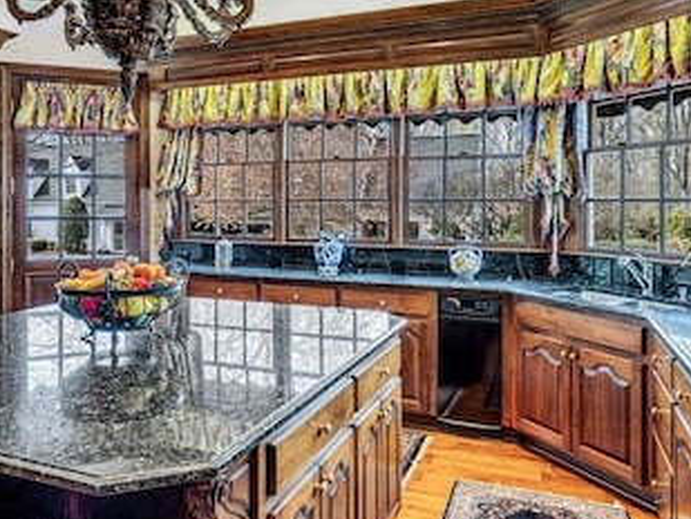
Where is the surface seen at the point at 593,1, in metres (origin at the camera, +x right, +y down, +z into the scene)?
(1.49, -1.58, 3.94)

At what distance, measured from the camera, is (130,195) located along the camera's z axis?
5.44 meters

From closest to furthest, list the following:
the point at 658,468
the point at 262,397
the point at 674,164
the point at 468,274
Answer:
the point at 262,397 < the point at 658,468 < the point at 674,164 < the point at 468,274

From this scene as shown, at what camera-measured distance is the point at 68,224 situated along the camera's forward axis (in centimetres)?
526

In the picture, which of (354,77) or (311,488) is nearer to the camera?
(311,488)

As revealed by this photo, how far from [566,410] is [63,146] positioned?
168 inches

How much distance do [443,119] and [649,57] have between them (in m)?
1.48

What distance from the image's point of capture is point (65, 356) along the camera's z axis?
207cm

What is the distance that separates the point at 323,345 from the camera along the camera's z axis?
7.63ft

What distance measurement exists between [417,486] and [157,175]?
133 inches

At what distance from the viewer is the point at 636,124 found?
13.2 feet

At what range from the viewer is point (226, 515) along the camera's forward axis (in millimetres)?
1427

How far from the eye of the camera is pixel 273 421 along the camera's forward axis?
1544mm

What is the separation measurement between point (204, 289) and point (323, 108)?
1.69m

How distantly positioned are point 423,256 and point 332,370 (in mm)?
2948

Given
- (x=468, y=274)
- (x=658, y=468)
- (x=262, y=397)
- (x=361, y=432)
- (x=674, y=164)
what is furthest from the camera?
(x=468, y=274)

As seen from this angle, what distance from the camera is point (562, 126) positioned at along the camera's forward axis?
423 cm

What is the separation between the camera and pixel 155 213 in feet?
18.1

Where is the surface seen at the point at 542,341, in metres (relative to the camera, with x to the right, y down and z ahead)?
(1.12, 0.46, 3.91)

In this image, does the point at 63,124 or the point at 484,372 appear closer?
the point at 484,372

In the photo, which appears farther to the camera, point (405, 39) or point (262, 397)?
point (405, 39)

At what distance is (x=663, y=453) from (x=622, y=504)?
0.72 m

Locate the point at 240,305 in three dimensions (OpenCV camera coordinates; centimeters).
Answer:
(-53, 22, 310)
